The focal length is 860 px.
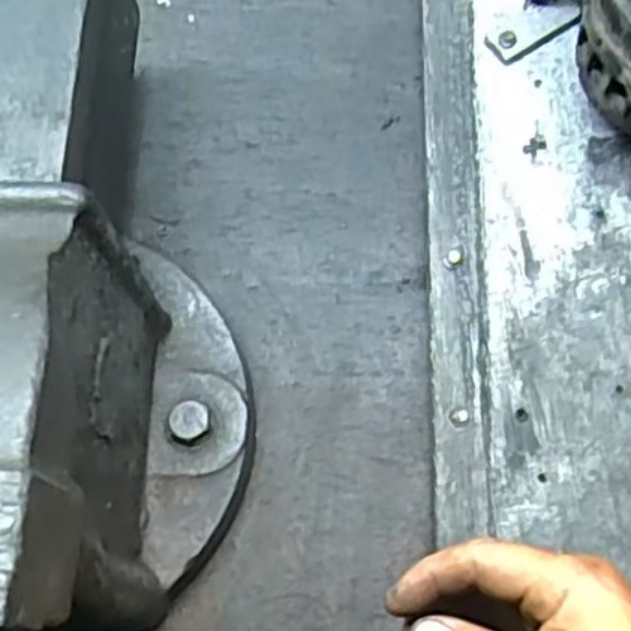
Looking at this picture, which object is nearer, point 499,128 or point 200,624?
point 200,624

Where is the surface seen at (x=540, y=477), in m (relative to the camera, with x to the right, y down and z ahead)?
(0.129, 0.093, 0.485)

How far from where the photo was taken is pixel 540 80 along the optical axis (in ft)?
1.899

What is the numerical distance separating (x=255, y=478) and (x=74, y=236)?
8.16 inches

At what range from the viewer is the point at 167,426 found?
495mm

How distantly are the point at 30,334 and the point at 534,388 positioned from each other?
1.003 ft

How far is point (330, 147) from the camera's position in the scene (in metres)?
0.611

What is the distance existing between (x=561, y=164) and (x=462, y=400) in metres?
0.172

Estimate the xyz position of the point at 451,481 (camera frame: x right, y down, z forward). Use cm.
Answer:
(7.9, 9.7, 49.4)

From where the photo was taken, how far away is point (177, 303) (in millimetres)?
532

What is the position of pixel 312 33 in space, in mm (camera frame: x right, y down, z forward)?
(-2, -208, 649)

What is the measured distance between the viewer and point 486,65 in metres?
0.585

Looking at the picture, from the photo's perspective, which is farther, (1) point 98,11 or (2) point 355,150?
(2) point 355,150

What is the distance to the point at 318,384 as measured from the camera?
54.3 centimetres

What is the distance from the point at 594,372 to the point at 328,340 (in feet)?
0.543

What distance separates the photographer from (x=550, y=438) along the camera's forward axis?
492 mm

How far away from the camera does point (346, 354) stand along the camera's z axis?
21.70 inches

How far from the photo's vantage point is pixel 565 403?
1.637 feet

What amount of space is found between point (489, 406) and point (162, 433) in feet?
0.624

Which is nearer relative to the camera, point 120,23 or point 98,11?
point 98,11

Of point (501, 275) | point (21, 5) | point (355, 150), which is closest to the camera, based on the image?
point (21, 5)

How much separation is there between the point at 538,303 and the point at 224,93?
27.3 cm

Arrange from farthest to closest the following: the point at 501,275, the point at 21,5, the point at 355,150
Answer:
1. the point at 355,150
2. the point at 501,275
3. the point at 21,5
